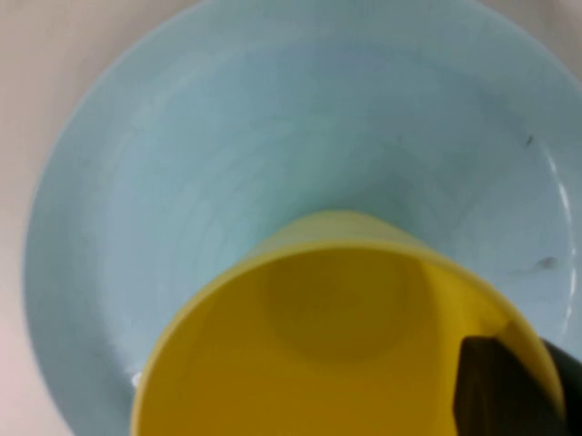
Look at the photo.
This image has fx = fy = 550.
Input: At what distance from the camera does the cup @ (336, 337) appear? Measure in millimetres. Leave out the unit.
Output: 187
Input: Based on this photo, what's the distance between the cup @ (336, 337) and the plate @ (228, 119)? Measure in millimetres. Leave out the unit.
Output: 83
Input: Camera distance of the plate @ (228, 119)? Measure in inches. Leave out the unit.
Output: 7.4
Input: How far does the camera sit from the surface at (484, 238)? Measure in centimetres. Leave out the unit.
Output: 19.4
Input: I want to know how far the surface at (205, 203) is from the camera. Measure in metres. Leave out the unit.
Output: 0.197
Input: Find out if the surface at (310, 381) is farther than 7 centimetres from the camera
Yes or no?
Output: yes
